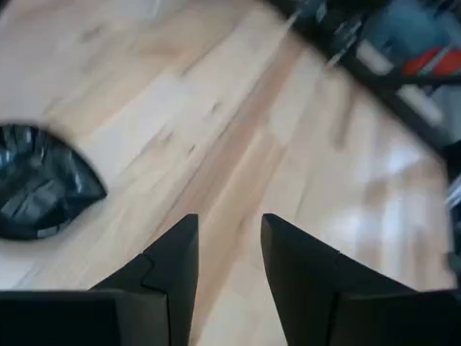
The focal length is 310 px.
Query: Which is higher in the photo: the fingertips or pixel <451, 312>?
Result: the fingertips
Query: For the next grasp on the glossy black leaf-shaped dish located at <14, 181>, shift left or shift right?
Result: left
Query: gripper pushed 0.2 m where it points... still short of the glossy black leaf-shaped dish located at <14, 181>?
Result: no
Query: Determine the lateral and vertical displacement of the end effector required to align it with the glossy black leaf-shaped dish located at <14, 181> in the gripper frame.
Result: left by 0.146 m, down by 0.023 m
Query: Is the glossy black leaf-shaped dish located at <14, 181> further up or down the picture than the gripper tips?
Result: up
